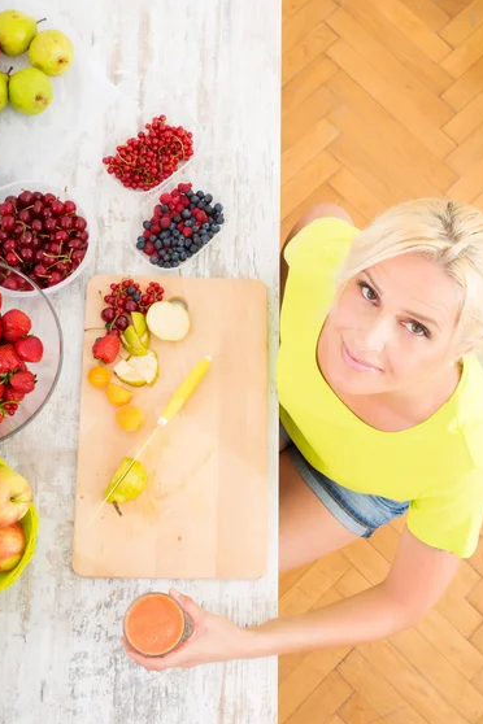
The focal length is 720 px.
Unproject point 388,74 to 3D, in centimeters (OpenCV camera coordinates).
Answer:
(44, -86, 214)

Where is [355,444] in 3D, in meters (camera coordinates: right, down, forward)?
(0.18, 0.13, 1.16)

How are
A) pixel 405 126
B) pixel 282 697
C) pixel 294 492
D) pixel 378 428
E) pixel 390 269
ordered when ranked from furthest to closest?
1. pixel 405 126
2. pixel 282 697
3. pixel 294 492
4. pixel 378 428
5. pixel 390 269

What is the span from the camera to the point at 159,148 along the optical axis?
1.18 meters

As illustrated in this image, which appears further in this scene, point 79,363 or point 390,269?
point 79,363

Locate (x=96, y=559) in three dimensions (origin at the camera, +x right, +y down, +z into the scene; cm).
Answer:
(-21, 29, 107)

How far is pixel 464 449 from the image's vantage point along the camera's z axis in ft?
3.45

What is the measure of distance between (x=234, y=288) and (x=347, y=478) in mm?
382

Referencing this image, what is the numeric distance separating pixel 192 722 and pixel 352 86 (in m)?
1.78

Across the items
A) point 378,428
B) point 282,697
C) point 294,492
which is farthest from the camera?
point 282,697

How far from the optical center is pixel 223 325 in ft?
3.80

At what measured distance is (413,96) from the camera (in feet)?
7.02

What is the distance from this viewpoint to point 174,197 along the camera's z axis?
3.78 feet

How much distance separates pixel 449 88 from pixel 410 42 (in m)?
0.19

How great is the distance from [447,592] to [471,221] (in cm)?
126

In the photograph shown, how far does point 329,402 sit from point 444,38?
1.55 meters

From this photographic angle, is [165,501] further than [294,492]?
No

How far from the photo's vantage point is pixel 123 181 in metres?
1.19

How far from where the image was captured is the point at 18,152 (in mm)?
1202

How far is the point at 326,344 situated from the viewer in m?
1.13

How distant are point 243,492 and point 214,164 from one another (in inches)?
21.7

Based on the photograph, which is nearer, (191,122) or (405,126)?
(191,122)

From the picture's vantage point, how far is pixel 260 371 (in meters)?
1.14
